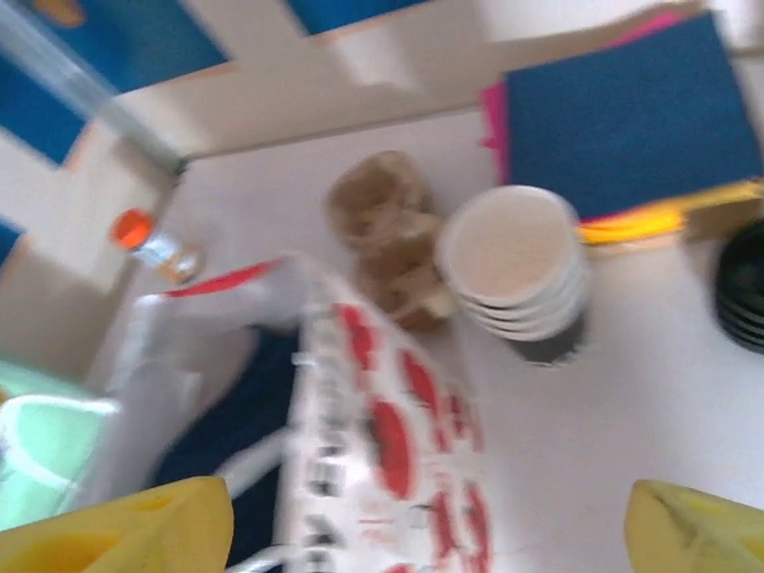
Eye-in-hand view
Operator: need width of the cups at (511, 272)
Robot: 0.089 m or so.
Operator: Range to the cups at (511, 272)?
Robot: 0.334 m.
